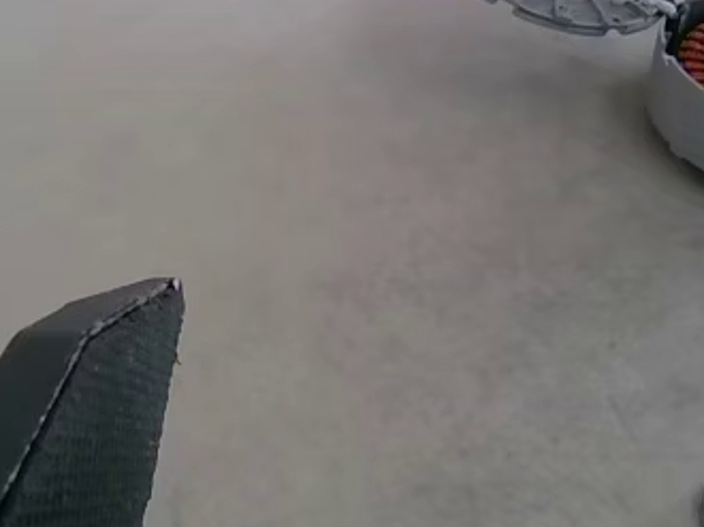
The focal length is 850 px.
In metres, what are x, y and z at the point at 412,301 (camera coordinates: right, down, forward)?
(0.015, 0.009, 0.202)

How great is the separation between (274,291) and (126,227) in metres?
0.047

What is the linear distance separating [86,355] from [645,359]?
146mm

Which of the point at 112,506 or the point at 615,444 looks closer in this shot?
the point at 112,506

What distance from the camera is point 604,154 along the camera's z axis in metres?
0.240

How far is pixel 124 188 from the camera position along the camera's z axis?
0.233 m

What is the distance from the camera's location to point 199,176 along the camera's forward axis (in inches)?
9.28

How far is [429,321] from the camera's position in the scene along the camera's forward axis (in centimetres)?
19.8

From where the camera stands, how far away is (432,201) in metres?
0.226

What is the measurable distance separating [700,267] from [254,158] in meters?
0.124

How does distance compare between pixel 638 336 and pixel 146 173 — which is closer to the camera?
pixel 638 336

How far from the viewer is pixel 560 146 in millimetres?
243

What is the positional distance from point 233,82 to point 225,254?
7.7 centimetres

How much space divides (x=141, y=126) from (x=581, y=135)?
0.434 feet

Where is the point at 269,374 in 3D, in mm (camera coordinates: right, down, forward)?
(-18, 25, 189)

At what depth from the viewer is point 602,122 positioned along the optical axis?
0.822 feet

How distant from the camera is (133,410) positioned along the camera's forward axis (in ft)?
0.285

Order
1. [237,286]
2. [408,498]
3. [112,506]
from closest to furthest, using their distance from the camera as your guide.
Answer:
1. [112,506]
2. [408,498]
3. [237,286]

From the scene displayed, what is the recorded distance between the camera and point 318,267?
211mm

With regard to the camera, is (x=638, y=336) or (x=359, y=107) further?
(x=359, y=107)

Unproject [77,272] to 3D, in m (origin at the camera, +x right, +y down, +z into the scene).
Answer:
(-0.069, 0.002, 0.212)

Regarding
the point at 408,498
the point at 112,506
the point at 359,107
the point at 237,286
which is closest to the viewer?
the point at 112,506

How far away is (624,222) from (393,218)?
2.42 inches
